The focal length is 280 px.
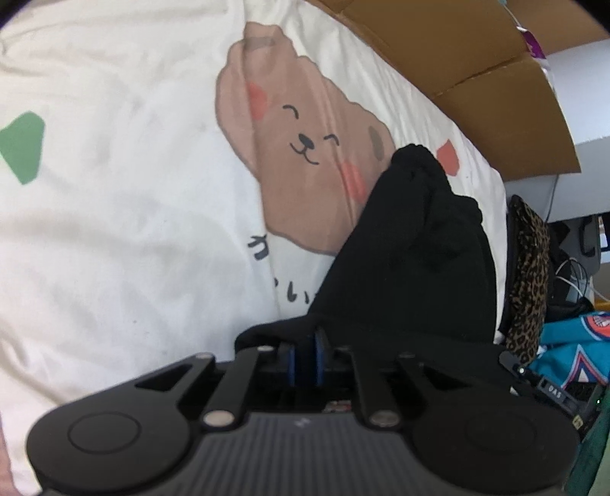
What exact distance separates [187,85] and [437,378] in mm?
209

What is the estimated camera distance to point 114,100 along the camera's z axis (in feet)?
0.399

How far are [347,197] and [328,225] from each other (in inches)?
1.25

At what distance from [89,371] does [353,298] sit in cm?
16.7

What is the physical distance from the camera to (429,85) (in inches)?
14.04

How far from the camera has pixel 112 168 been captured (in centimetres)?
12.3

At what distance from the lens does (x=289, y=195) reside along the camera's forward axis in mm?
186

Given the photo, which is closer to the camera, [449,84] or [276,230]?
[276,230]

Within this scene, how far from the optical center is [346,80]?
0.243m

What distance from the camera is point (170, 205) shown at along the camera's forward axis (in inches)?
5.52

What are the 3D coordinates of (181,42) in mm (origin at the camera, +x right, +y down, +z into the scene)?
(-90, -164, 145)

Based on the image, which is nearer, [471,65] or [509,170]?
[471,65]

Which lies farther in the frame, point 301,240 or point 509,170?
point 509,170

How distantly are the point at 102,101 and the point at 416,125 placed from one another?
13.20 inches

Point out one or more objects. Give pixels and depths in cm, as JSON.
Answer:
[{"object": "leopard-print cloth", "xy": [528, 275], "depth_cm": 36.2}, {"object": "printed bear", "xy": [305, 153], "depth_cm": 19.8}, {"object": "black garment", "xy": [412, 252], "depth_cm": 21.7}, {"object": "cardboard panel", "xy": [477, 80], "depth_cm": 29.8}, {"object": "cream bed cover", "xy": [114, 191], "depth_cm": 12.3}]

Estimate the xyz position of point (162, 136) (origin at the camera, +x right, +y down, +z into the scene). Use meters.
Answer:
(-0.084, -0.076, 0.140)

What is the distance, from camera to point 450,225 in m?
0.231

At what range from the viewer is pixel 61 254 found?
0.103 metres
